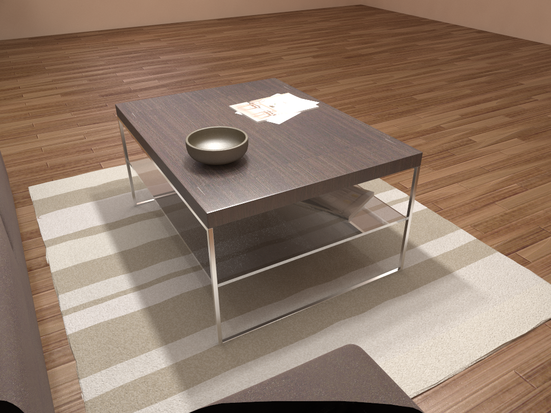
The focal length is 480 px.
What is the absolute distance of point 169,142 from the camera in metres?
1.84

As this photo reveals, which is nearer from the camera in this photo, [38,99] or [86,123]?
[86,123]

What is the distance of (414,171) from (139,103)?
1.28m

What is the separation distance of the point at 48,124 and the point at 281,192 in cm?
269

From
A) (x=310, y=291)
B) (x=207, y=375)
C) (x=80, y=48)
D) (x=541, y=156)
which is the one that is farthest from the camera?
(x=80, y=48)

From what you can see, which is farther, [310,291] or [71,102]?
[71,102]

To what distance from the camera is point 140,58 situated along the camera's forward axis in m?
5.16

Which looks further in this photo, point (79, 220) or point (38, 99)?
point (38, 99)

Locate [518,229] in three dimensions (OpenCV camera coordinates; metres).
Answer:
(1.18, 0.11, 2.32)

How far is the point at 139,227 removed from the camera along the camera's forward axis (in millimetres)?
2333

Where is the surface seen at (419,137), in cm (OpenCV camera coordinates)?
(100, -48, 330)

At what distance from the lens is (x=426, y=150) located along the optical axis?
311 cm

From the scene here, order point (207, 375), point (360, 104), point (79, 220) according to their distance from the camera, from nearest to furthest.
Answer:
point (207, 375), point (79, 220), point (360, 104)

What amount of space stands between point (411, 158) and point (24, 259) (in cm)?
159

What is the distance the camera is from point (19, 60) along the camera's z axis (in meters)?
5.11

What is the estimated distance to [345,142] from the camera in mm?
1832

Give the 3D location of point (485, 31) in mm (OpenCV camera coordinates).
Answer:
(2782, -2312, 6319)

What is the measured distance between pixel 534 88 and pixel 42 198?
4.03 metres

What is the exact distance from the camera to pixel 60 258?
6.99 feet

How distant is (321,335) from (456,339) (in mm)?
481

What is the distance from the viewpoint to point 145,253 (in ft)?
7.06

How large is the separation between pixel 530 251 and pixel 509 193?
1.80ft

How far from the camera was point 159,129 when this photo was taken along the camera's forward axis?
1.95m
